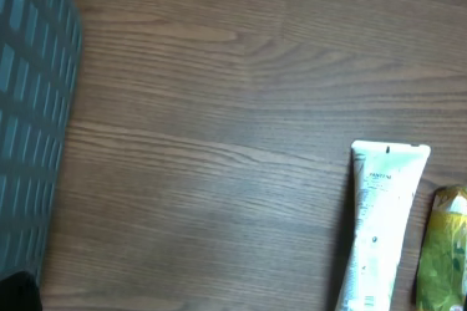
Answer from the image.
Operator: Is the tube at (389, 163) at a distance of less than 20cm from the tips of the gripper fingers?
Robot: no
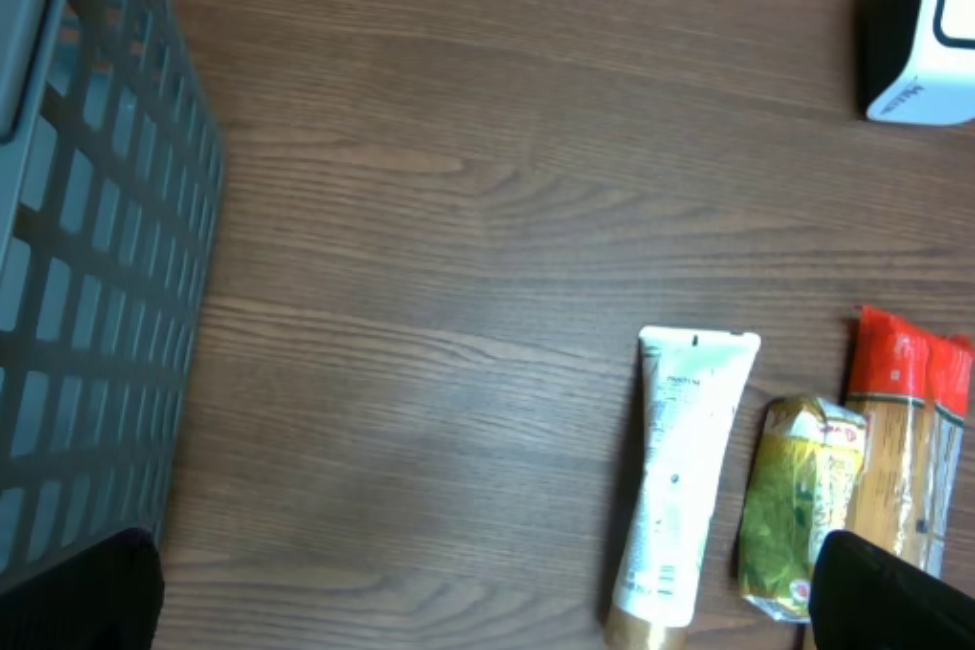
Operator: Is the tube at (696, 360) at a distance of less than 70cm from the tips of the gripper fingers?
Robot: yes
